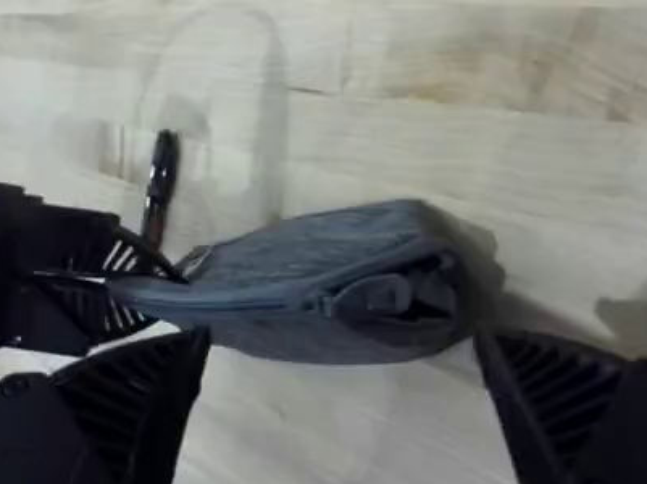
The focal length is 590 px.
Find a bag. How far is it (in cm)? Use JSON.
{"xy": [336, 289], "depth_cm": 25.2}
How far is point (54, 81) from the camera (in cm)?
59.3
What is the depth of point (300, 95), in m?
0.372
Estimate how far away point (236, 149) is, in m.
0.417
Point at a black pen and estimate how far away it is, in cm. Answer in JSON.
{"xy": [166, 142], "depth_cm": 46.0}
